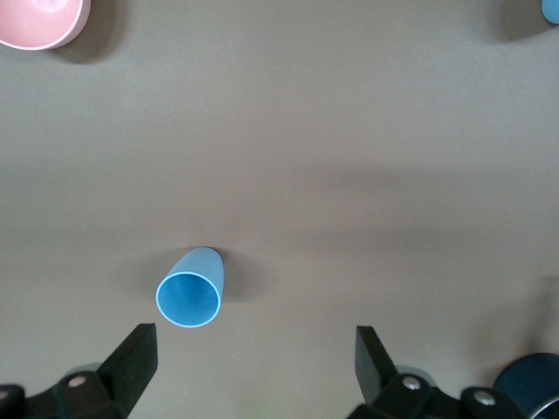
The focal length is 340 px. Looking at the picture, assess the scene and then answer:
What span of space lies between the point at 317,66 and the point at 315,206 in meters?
0.187

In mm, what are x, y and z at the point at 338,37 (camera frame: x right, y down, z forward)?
(72, -218, 423)

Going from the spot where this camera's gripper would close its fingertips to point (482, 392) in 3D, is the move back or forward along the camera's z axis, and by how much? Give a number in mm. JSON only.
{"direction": "back", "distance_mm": 67}

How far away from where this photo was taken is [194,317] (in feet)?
1.423

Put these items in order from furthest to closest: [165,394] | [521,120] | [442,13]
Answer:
1. [165,394]
2. [521,120]
3. [442,13]

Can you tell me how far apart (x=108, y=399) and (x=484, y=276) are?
1.872ft

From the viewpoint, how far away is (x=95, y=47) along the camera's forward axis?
0.419 metres

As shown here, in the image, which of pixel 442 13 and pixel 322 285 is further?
pixel 322 285

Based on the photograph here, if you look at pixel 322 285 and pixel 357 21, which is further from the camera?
pixel 322 285

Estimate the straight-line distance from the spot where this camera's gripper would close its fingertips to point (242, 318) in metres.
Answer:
0.398

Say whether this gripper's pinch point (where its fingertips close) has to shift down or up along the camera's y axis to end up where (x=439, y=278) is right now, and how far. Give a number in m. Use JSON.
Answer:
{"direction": "down", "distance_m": 0.048}

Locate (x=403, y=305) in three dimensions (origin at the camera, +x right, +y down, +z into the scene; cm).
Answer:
(19.7, 15.2, 54.2)

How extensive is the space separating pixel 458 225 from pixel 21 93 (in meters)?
0.629

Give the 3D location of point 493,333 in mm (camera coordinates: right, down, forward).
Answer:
(358, 208, 564)

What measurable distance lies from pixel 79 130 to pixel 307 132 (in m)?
0.306

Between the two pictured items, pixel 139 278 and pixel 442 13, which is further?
pixel 139 278

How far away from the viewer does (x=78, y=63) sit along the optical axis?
42.4cm

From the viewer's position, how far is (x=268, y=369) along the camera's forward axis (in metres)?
0.575

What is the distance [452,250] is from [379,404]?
1.582ft

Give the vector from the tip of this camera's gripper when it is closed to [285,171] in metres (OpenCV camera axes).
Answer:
(0.016, -0.115, 0.309)

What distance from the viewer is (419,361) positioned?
57.8 centimetres

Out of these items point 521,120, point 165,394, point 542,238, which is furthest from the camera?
point 165,394

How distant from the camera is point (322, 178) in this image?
477 millimetres

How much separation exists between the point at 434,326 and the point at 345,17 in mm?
488

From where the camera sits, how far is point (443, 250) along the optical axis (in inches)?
20.26

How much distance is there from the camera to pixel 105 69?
427 mm

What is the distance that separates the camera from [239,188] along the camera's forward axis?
478mm
